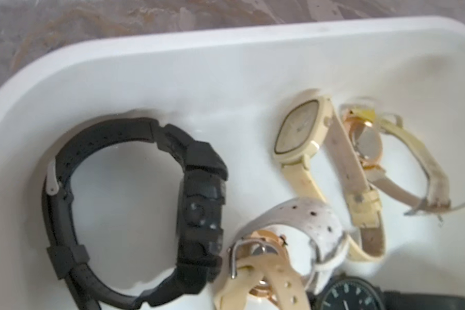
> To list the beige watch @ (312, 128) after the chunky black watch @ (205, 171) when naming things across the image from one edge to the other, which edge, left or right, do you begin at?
Left
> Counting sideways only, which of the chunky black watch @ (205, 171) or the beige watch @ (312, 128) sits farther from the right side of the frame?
The chunky black watch
